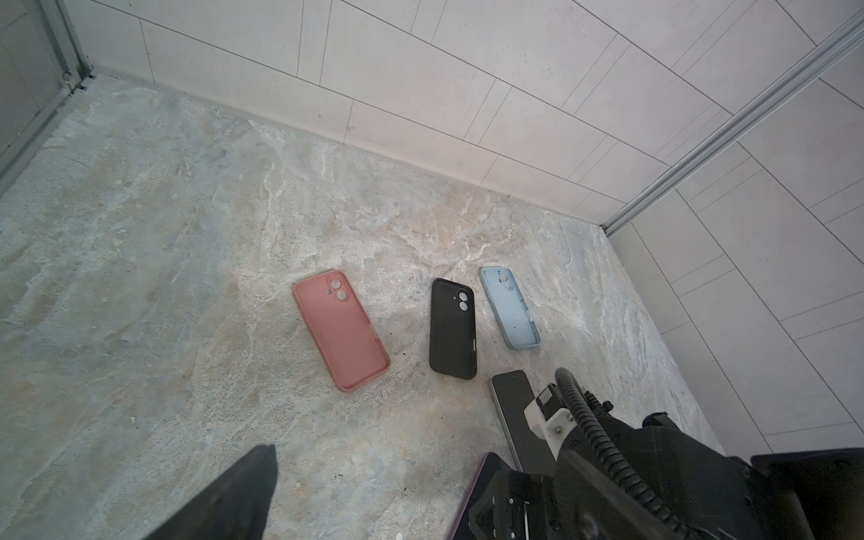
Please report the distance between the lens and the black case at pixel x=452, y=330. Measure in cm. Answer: 46.3 centimetres
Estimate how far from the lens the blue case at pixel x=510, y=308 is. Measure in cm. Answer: 53.9 centimetres
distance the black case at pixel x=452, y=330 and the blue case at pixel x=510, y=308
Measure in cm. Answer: 13.7 centimetres
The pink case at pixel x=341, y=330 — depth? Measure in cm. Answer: 39.2 centimetres
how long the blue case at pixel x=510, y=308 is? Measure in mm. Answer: 152 millimetres
